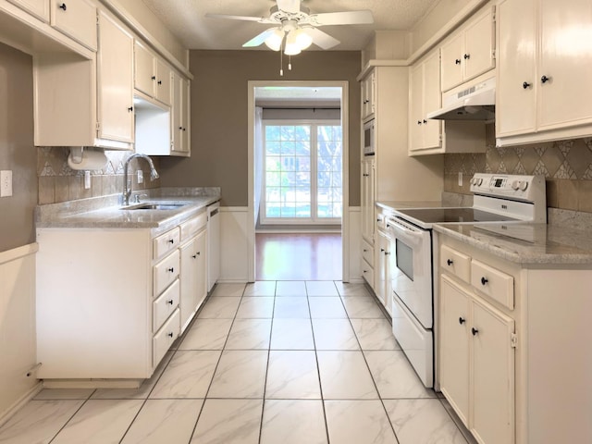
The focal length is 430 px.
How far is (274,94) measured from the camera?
7840 millimetres

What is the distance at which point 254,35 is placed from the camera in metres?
4.00

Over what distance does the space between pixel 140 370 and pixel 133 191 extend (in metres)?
1.90

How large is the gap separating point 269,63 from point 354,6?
1.38 m

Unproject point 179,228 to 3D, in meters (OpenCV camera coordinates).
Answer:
(-0.78, 0.04, 2.86)

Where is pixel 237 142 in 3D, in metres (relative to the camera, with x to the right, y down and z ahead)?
(-0.63, -0.85, 4.58)

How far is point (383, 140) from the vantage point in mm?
3793

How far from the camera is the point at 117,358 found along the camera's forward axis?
2273 mm

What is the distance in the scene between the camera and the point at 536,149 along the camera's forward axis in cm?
233

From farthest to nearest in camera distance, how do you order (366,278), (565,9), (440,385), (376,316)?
1. (366,278)
2. (376,316)
3. (440,385)
4. (565,9)

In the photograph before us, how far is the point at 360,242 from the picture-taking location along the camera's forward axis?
4.56 meters

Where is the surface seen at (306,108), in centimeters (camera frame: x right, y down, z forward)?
(21, -226, 852)

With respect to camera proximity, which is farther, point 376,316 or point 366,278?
point 366,278

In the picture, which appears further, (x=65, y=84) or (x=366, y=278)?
(x=366, y=278)

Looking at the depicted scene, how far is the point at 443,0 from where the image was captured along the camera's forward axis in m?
3.12

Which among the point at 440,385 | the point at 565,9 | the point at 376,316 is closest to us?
the point at 565,9

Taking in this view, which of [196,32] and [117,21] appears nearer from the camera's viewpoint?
[117,21]

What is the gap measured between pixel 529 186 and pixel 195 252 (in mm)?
2349

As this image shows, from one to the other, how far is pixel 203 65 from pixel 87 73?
2409 mm

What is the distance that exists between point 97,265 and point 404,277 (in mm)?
1768

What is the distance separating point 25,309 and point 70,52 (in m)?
1.32

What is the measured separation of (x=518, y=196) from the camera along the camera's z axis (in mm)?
2330

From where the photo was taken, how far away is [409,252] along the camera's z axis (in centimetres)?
252
